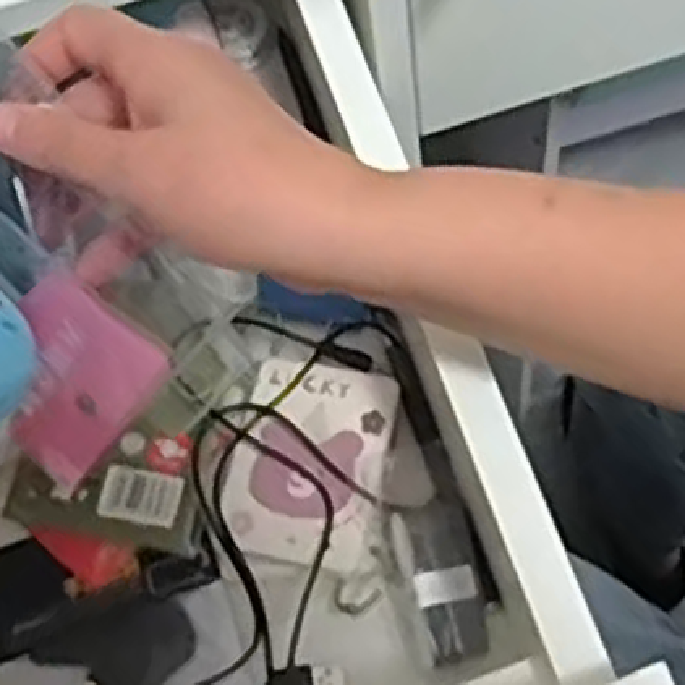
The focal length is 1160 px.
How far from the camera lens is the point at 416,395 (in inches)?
19.15

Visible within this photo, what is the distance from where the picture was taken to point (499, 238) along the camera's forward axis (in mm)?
340

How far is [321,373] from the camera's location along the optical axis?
1.652ft

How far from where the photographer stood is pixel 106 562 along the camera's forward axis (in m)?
0.491

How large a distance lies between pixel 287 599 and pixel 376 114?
0.652 feet

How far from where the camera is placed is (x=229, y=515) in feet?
1.574

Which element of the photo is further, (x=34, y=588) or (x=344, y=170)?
(x=34, y=588)

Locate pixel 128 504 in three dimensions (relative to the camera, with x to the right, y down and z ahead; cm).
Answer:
(-8.8, 6.6, 49.4)

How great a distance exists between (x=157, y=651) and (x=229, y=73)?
238mm

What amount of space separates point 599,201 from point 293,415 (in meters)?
0.198

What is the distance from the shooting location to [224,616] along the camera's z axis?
0.482 metres

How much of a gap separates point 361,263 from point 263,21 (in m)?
0.288

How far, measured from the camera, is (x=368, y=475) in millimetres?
480

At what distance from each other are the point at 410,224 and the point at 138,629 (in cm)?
22.4

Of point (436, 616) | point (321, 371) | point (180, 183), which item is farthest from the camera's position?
point (321, 371)

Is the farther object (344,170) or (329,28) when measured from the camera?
(329,28)

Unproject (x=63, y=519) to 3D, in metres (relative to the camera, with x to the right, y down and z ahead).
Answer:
(-0.115, 0.072, 0.496)

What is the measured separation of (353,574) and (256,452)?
63mm

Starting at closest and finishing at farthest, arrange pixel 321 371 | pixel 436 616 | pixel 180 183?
pixel 180 183 < pixel 436 616 < pixel 321 371

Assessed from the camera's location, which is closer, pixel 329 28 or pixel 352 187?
pixel 352 187

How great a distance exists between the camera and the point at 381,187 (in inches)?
13.70

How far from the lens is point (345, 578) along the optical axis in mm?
473

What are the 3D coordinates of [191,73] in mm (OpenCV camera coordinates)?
(-46, -83, 355)
